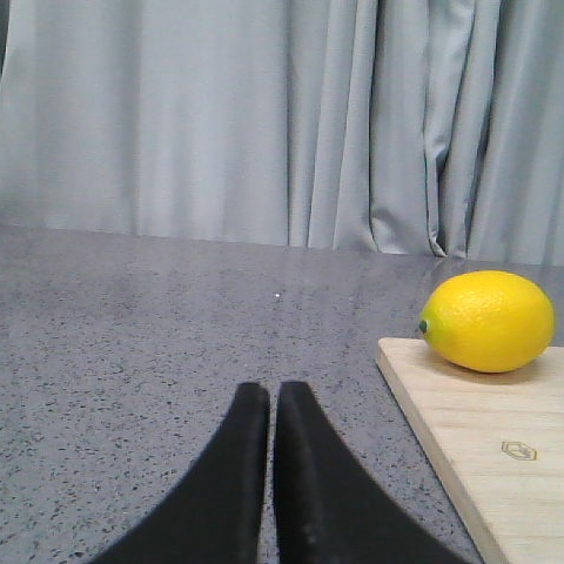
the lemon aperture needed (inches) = 3.1
